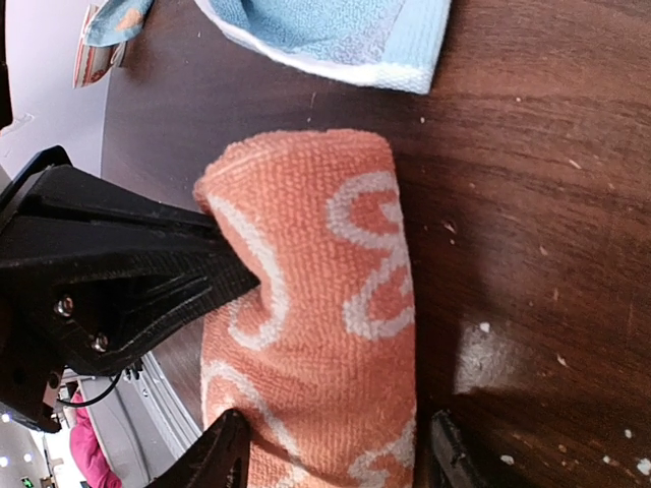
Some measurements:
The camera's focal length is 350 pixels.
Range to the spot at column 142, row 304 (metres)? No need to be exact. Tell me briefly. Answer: I'd say 0.10 meters.
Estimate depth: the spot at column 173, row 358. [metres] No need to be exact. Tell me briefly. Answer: That's 0.26 meters.
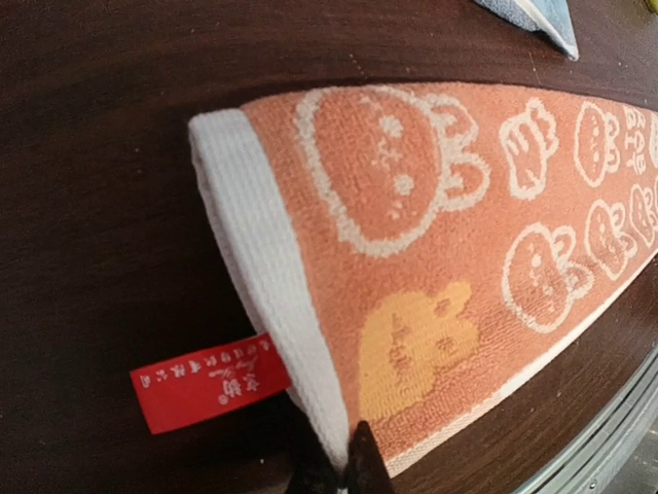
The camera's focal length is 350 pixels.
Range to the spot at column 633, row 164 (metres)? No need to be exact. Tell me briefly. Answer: I'd say 0.18 meters.
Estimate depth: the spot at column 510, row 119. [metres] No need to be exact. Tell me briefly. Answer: That's 0.12 meters.
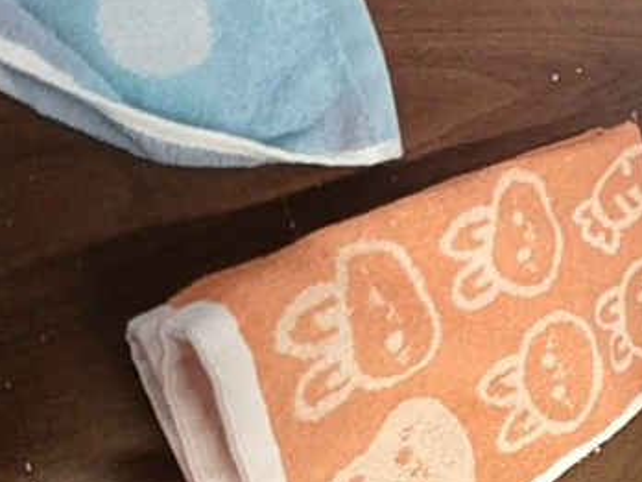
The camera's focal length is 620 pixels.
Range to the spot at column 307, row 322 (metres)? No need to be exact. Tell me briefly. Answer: I'd say 0.17 meters.
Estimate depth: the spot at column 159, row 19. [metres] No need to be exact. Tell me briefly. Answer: That's 0.19 meters.
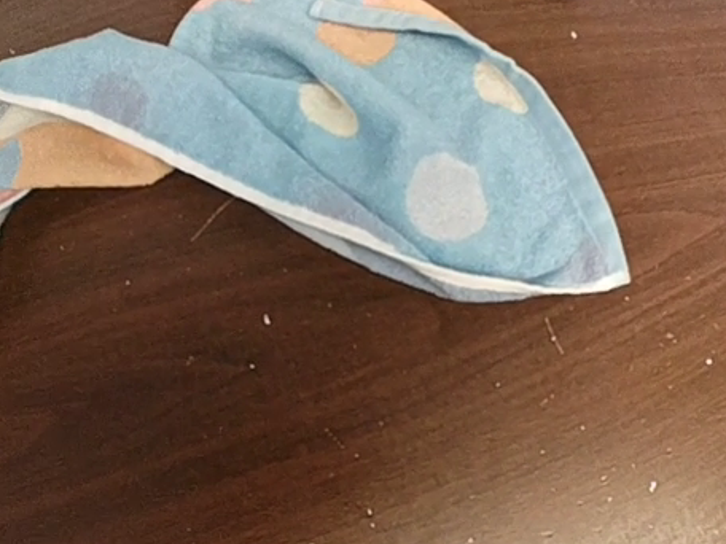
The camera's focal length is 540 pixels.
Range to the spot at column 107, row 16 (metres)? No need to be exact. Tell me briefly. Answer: I'd say 0.30 meters.
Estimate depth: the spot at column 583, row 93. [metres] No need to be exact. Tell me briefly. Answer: That's 0.28 meters.
